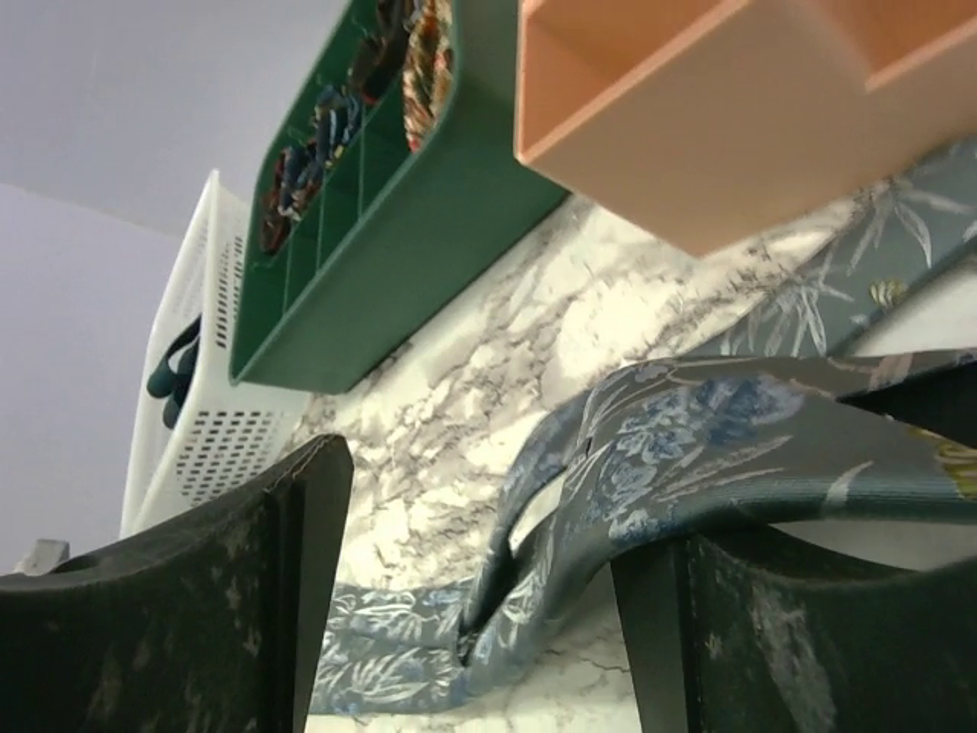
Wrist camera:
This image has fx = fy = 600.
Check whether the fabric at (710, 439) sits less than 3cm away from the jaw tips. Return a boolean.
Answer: False
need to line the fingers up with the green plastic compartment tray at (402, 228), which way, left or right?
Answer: Left
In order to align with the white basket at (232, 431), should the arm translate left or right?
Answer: Left
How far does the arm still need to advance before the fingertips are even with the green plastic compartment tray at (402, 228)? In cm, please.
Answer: About 16.6cm
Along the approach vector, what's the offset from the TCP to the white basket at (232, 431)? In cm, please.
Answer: About 20.4cm
